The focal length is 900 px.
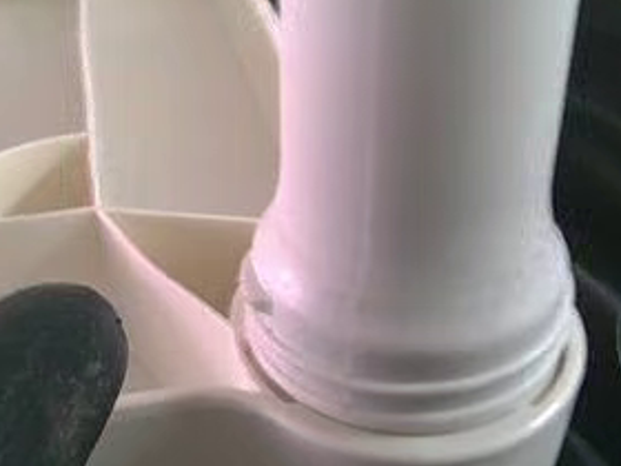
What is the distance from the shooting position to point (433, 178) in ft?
0.367

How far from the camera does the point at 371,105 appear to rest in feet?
0.353

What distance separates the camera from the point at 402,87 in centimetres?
10.5

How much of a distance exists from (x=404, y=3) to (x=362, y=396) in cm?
5.8

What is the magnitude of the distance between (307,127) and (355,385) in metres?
0.039

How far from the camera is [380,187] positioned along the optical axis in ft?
0.374

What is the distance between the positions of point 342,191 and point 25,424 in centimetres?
5.7

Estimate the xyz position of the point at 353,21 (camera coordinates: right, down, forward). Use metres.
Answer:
(0.005, -0.024, 0.103)

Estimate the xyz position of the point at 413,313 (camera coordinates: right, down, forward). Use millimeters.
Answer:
(14, 11, 124)

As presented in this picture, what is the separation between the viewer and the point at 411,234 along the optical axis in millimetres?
117

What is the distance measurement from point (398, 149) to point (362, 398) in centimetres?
4.0

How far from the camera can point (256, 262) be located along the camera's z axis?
140mm

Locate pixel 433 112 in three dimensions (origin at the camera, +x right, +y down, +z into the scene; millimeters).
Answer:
(15, -14, 106)

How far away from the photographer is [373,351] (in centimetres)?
12.6

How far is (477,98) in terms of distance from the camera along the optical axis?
106 mm

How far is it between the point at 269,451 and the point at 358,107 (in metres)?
0.061

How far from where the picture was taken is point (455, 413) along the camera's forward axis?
0.132m

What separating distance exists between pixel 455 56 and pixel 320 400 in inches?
2.24
